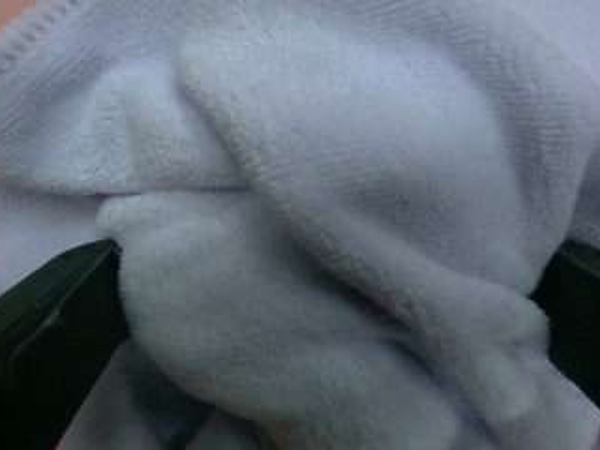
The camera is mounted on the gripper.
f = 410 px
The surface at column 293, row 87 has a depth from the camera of 6.9 cm.
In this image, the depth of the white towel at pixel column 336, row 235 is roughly 6.7 cm.
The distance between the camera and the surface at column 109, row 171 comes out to 8.1 cm.
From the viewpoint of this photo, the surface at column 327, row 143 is 6.6 cm away.
